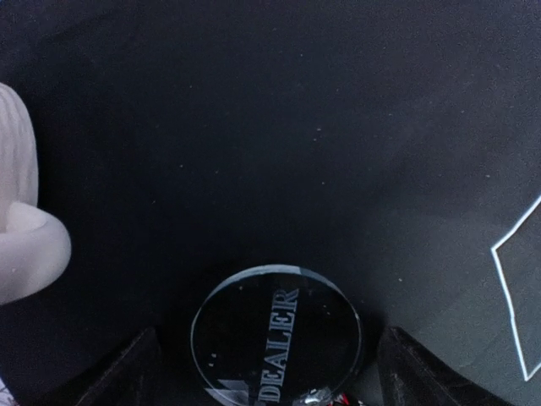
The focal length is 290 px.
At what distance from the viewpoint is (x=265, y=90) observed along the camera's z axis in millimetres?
92

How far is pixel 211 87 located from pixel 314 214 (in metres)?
0.055

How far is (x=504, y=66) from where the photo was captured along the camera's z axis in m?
0.092

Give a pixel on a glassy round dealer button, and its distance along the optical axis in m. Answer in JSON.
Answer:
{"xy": [275, 342], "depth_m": 0.089}

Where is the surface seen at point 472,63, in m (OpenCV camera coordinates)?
(0.087, -0.058, 0.092)

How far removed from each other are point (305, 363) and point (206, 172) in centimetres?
7.4

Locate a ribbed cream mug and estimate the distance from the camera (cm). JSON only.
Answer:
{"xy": [25, 245], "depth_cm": 6.0}

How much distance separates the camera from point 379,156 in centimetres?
9.3

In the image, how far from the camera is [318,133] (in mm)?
92

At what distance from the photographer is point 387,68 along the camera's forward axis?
0.302ft

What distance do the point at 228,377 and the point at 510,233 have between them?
12.8 cm

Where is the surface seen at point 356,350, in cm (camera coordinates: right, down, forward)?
(3.1, 5.4, 9.0)

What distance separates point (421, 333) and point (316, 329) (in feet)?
0.148

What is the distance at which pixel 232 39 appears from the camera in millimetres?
92

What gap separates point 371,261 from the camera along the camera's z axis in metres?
0.093

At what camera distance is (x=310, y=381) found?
89mm
